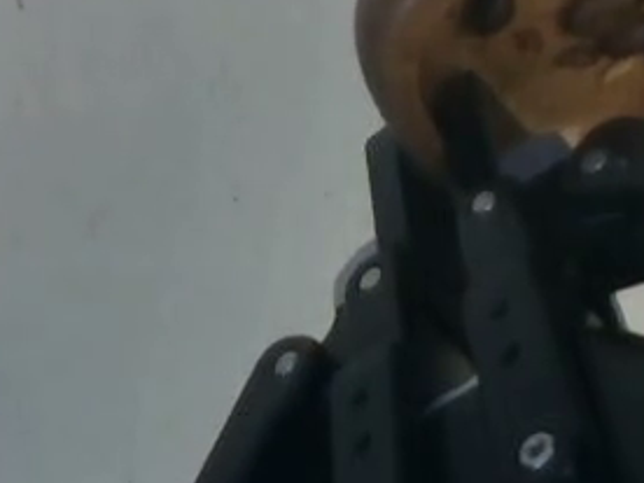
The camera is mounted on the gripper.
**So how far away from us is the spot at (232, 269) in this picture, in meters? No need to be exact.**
approximately 0.51 m

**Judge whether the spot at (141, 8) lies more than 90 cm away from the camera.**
nope

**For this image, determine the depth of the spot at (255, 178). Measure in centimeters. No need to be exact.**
approximately 49 cm

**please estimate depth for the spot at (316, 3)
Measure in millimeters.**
approximately 457 mm

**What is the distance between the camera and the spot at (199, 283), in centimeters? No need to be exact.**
approximately 52 cm

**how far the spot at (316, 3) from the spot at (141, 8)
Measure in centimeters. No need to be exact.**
approximately 6 cm

